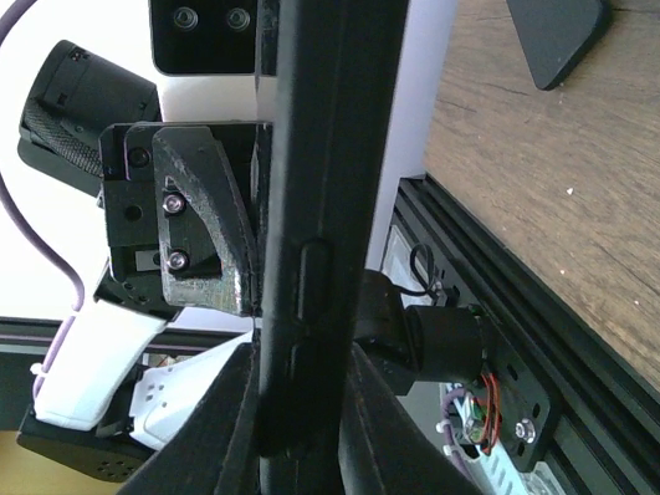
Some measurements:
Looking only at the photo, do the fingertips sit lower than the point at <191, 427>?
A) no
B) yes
A
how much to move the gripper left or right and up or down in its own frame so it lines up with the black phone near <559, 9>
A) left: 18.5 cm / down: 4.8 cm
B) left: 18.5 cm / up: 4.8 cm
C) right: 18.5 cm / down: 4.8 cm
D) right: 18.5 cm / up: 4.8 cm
D
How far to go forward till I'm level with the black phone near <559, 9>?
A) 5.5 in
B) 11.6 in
B
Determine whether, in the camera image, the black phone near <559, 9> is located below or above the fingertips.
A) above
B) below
A
